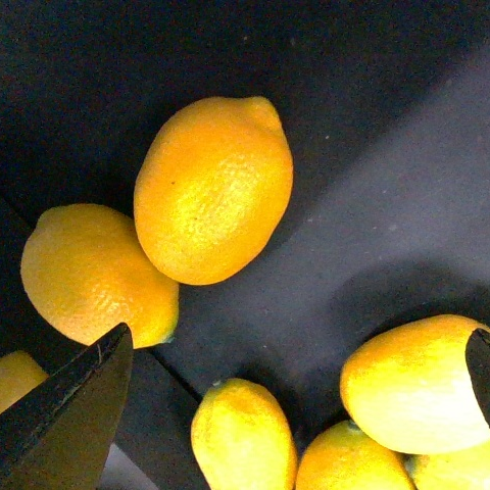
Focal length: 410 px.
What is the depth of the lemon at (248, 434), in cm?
22.4
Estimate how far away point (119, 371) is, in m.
0.090
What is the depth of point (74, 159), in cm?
24.4
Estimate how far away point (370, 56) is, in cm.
17.7
